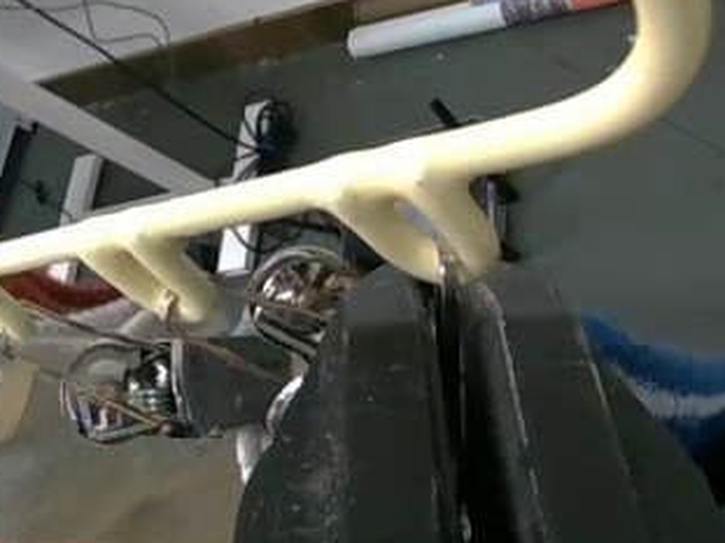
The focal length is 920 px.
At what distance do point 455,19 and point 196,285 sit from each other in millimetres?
1298

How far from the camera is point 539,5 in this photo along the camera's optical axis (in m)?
1.259

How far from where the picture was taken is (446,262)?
3.62 inches

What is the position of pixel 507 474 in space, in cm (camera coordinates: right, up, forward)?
(1.1, -1.5, 6.9)

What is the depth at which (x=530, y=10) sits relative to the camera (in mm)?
1268

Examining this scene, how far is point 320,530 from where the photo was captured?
64mm

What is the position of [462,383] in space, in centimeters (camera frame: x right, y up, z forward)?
(0.9, -1.0, 8.4)

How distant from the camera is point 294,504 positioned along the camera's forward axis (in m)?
0.067

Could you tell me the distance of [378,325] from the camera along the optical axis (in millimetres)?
80

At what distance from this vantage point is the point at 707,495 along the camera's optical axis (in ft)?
0.223

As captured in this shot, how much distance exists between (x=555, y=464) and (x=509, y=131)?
0.107ft

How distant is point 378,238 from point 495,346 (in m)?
0.021

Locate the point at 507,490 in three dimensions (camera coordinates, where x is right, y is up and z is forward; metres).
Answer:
(0.011, -0.016, 0.068)

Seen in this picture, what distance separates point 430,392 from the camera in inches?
2.87

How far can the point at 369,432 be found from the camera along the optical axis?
6.9 centimetres
